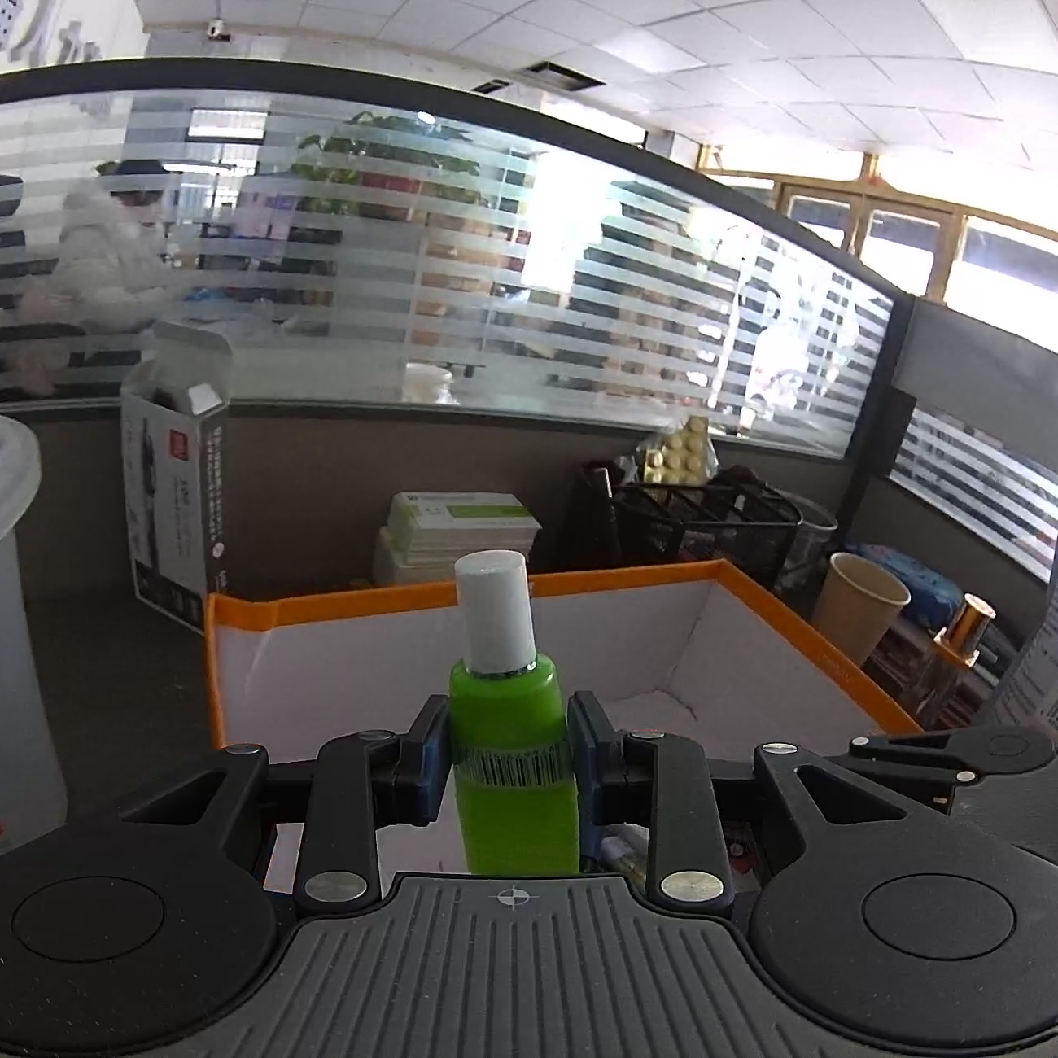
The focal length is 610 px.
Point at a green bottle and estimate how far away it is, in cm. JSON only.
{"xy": [516, 791], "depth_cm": 12.5}
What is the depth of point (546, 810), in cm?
12.7
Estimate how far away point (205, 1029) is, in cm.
3.6
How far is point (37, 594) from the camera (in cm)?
32.7
